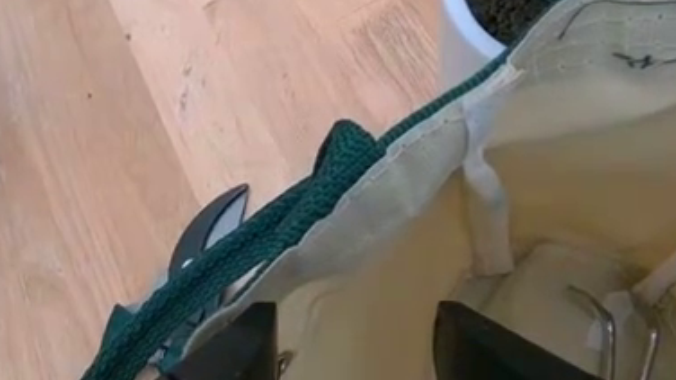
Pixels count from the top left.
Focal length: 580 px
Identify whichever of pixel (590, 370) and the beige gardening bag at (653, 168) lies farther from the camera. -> pixel (590, 370)
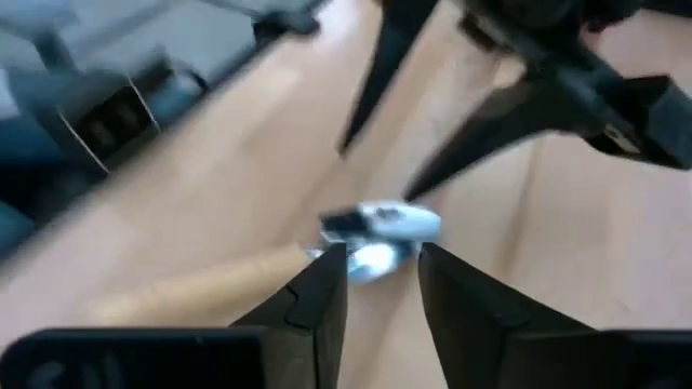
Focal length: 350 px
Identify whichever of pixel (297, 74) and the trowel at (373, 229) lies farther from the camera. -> pixel (297, 74)
